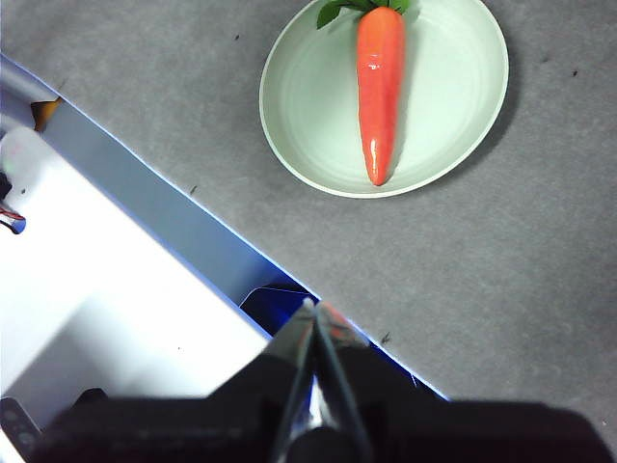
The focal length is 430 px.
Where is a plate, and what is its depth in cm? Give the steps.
Location: (309, 126)
Edge pixels: (259, 99), (503, 99)
Span in pixels = 503 - 259 = 244 px
Physical span ≈ 19.5 cm
Distance = focal length × physical span / span in pixels = 430 × 19.5 / 244 = 34.4 cm
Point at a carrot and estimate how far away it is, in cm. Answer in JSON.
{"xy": [380, 88], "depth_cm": 33.4}
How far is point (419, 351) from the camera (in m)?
0.318
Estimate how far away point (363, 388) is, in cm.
8.3
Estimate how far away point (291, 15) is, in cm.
41.4
